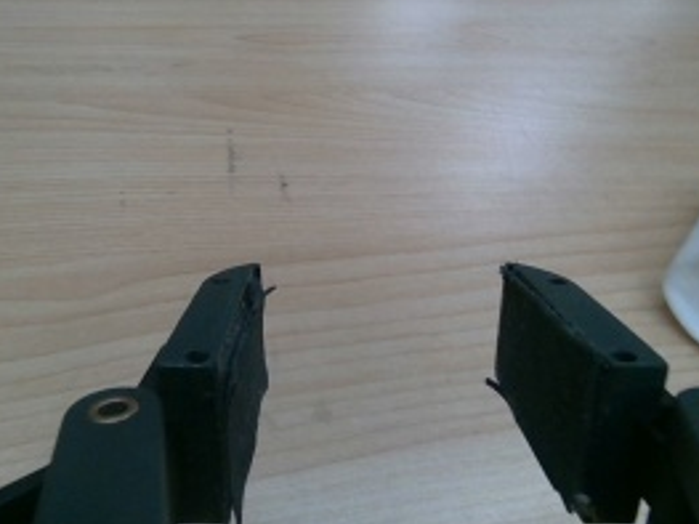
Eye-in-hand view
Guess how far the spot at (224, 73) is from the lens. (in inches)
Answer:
11.2 in
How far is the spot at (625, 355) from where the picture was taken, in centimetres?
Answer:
7.4 cm
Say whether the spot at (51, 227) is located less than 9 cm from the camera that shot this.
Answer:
no
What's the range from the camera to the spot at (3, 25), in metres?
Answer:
0.292 m
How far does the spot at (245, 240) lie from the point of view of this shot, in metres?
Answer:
0.214 m
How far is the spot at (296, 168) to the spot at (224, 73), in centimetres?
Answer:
7.9 cm
